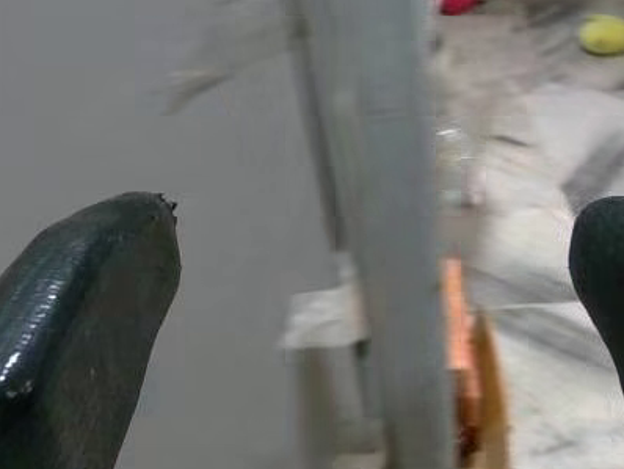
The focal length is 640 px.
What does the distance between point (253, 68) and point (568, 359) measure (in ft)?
3.10

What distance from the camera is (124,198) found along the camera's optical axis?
0.302 feet

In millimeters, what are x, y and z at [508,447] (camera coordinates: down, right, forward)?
(305, 283, 930)

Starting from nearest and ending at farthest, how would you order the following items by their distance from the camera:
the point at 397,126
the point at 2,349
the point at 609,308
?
the point at 2,349
the point at 609,308
the point at 397,126

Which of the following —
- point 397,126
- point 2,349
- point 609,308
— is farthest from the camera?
point 397,126

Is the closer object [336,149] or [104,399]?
[104,399]

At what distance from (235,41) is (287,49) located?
0.02m

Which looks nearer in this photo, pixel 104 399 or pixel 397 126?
pixel 104 399

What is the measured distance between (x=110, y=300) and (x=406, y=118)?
145 mm

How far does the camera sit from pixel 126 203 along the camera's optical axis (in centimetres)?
8.8

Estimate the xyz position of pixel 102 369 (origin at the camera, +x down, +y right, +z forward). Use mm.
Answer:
(15, -24, 76)

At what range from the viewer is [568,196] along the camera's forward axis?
52.05 inches

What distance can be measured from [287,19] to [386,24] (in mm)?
34

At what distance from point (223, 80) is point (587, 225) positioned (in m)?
0.14

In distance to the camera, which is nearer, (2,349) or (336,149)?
(2,349)

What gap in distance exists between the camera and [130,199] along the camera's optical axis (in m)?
0.09

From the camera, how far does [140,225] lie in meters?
0.09

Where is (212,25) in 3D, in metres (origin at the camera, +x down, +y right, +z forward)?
(-0.067, -0.032, 0.202)

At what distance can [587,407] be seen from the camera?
95.4 centimetres

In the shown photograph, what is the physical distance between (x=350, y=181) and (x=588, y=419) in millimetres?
867

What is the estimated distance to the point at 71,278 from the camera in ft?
0.23

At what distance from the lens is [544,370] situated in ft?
3.31

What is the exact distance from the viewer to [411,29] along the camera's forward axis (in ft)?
0.60
